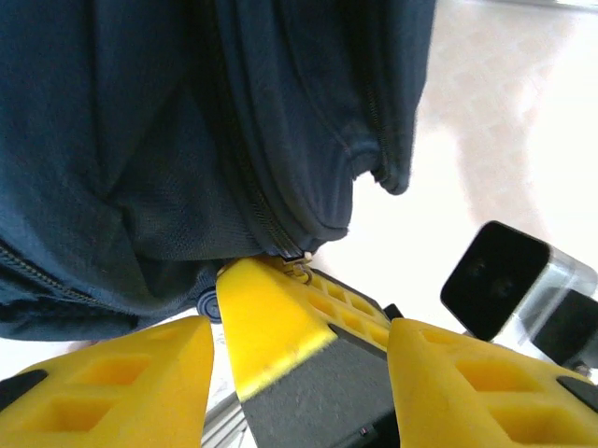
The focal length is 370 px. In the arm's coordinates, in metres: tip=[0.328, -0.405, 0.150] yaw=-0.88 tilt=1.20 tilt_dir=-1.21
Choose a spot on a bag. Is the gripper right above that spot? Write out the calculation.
Bag: pixel (183, 137)
Going straight down, the gripper lands at: (167, 281)
Gap right in the picture ≈ 0.014 m
Gap up in the picture ≈ 0.043 m
Picture right, in the arm's axes = (cos(yaw), sin(yaw)) = (cos(-0.88), sin(-0.88)) = (0.637, -0.771)
Picture up, in the arm's axes = (-sin(yaw), cos(yaw)) = (0.771, 0.637)
Move = gap right · picture right + gap up · picture up = 0.014 · (0.637, -0.771) + 0.043 · (0.771, 0.637) = (0.042, 0.017) m
Target = tip + move = (0.328, -0.405) + (0.042, 0.017) = (0.370, -0.388) m
Distance to move = √(0.042² + 0.017²) = 0.045 m
Lined up (within 0.02 m)? 0.045 ≥ 0.02, so no
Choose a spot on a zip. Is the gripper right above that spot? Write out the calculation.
Zip: pixel (268, 221)
Going straight down, the gripper lands at: (167, 281)
Gap right in the picture ≈ 0.021 m
Gap up in the picture ≈ 0.015 m
Picture right, in the arm's axes = (cos(yaw), sin(yaw)) = (cos(-0.88), sin(-0.88)) = (0.637, -0.771)
Picture up, in the arm's axes = (-sin(yaw), cos(yaw)) = (0.771, 0.637)
Move = gap right · picture right + gap up · picture up = 0.021 · (0.637, -0.771) + 0.015 · (0.771, 0.637) = (0.025, -0.007) m
Target = tip + move = (0.328, -0.405) + (0.025, -0.007) = (0.353, -0.412) m
Distance to move = √(0.025² + (-0.007)²) = 0.026 m
Lined up (within 0.02 m)? 0.026 ≥ 0.02, so no
